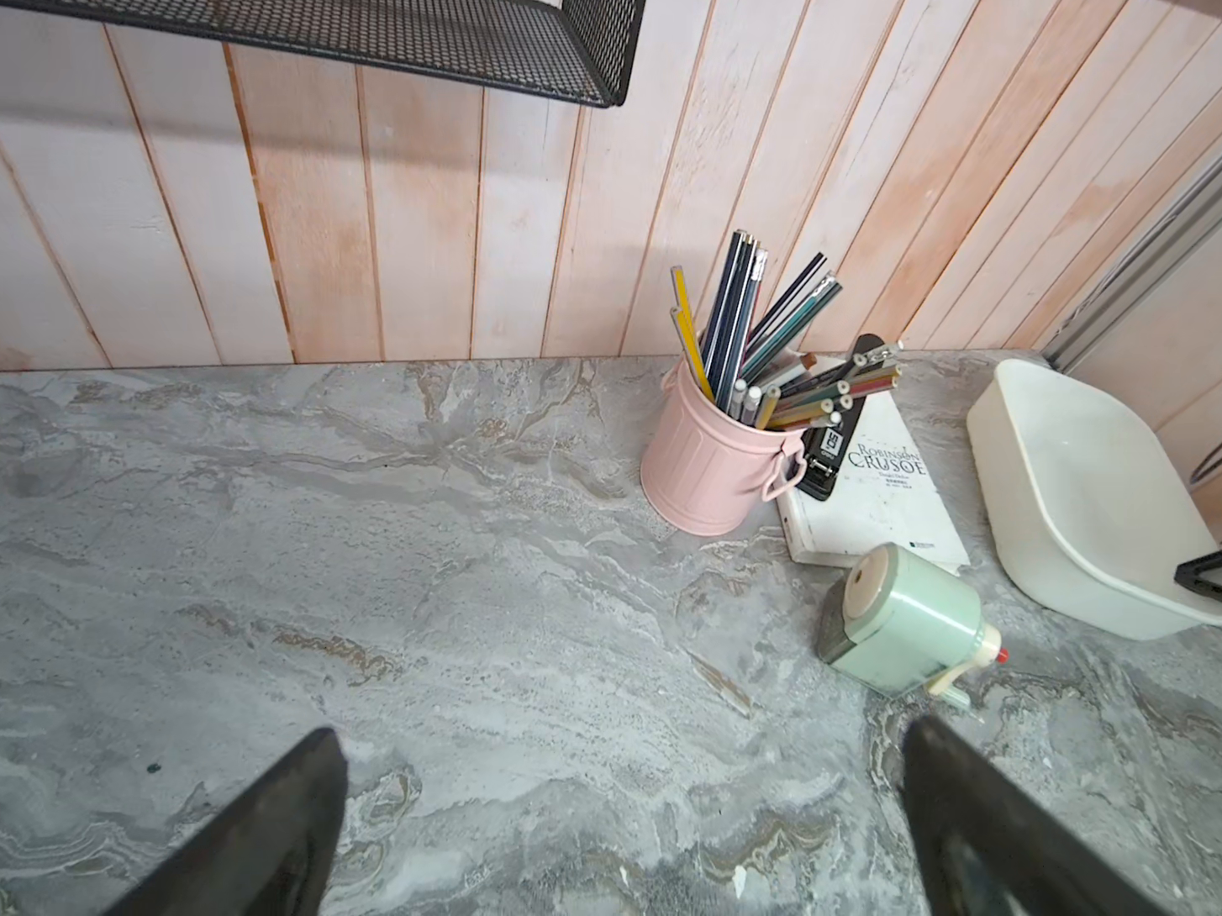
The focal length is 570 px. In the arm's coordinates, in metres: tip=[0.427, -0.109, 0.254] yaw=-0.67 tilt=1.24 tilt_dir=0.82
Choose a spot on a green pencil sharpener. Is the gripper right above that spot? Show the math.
Green pencil sharpener: pixel (905, 634)
Going straight down, the gripper lands at: (512, 908)
Gap right in the picture: about 0.201 m
Gap up in the picture: about 0.111 m
Picture right, in the arm's axes = (cos(yaw), sin(yaw)) = (cos(-0.67), sin(-0.67)) = (0.784, -0.621)
Picture up, in the arm's axes = (-sin(yaw), cos(yaw)) = (0.621, 0.784)
Move = gap right * picture right + gap up * picture up = 0.201 * (0.784, -0.621) + 0.111 * (0.621, 0.784) = (0.227, -0.038) m
New position = tip + move = (0.427, -0.109) + (0.227, -0.038) = (0.654, -0.147) m
Length of the move = sqrt(0.227^2 + (-0.038)^2) = 0.230 m
Lined up (within 0.02 m)? 0.230 >= 0.02, so no
